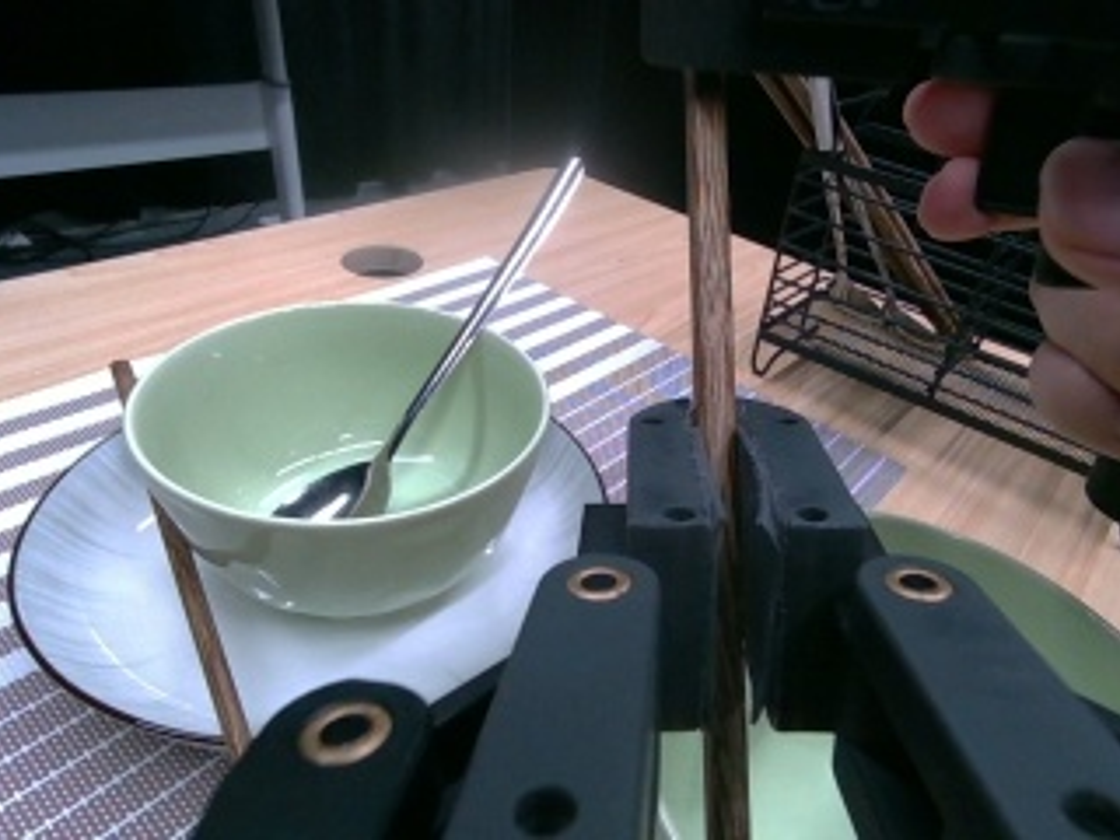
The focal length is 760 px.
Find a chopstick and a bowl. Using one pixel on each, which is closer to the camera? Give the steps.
Chopstick: at (176, 544), depth ≈ 22.0 cm
Bowl: at (274, 400), depth ≈ 26.8 cm
Comparison: 22.0 < 26.8
Closer to the camera: chopstick
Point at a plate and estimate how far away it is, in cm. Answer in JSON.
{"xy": [92, 596], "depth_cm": 22.9}
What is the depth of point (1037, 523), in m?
0.351
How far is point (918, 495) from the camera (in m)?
0.357
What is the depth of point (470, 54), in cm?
230.0
